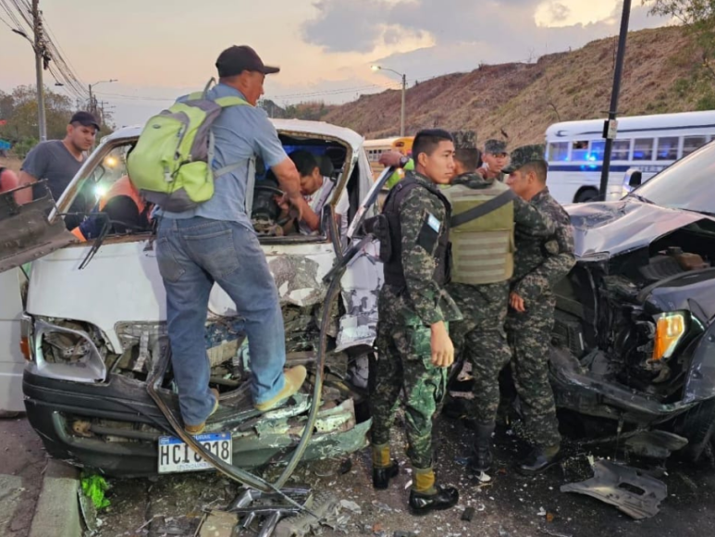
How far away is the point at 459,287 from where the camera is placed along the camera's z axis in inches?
127

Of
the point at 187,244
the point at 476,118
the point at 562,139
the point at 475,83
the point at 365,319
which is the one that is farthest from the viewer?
the point at 475,83

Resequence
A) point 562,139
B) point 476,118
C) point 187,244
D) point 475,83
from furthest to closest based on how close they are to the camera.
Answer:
point 475,83
point 476,118
point 562,139
point 187,244

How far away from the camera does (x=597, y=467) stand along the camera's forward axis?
336 centimetres

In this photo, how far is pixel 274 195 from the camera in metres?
3.81

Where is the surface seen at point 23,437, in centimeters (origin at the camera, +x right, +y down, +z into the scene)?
(-216, 109, 361)

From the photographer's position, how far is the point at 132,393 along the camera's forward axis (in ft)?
8.78

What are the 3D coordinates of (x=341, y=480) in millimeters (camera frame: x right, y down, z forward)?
(-93, 1230, 3294)

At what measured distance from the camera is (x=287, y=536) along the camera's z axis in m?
2.64

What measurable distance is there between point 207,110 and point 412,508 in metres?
2.25

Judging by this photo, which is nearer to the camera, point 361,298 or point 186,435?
point 186,435

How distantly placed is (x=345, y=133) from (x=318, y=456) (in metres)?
2.11

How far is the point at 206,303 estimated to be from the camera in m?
2.70

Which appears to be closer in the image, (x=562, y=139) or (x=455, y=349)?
(x=455, y=349)

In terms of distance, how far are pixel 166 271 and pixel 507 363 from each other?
2.11 m

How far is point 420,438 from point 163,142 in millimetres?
1936

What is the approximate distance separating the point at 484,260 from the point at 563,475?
1.39 metres

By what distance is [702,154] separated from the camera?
4.72 m

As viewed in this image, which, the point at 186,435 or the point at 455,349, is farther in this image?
the point at 455,349

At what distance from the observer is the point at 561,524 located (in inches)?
115

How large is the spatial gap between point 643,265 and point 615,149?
12001 mm

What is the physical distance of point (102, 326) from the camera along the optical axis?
272cm

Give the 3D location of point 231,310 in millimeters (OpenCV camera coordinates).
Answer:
(-659, 220, 2942)
